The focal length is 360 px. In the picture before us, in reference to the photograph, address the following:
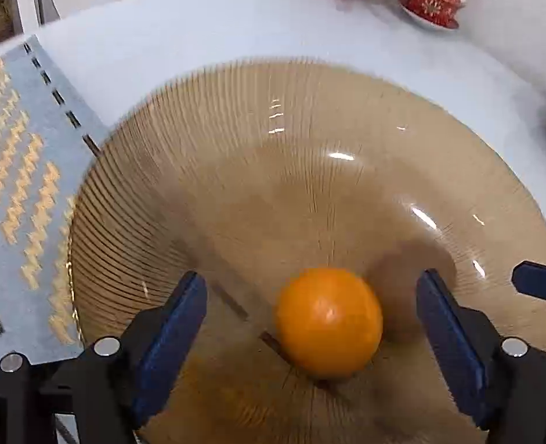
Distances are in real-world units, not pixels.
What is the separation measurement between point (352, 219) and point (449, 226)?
0.240ft

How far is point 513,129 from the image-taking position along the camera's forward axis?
38.9 cm

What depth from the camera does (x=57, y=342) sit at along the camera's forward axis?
17.2 centimetres

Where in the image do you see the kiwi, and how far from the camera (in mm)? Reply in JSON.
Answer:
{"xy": [398, 277], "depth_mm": 227}

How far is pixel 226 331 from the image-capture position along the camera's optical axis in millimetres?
195

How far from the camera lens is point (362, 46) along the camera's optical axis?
0.419m

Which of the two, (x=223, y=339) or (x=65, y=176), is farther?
(x=65, y=176)

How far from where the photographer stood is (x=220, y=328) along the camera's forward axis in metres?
0.196

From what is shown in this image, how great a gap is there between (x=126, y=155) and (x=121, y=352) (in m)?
0.118

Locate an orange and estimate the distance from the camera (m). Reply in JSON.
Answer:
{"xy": [328, 321], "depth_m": 0.148}

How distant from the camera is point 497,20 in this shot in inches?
18.60

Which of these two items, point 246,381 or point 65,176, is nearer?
point 246,381

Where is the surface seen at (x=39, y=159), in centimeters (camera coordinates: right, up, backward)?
(-18.4, 4.3, -23.4)

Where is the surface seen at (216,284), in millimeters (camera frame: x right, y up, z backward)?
(-34, -37, -209)

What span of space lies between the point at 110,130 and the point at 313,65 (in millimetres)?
165

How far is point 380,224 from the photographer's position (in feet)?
0.804

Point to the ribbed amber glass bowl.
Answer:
[204,139]

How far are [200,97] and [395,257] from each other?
6.49 inches

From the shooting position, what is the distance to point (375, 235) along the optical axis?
24.1cm

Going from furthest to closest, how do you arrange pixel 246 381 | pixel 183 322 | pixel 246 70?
pixel 246 70, pixel 246 381, pixel 183 322
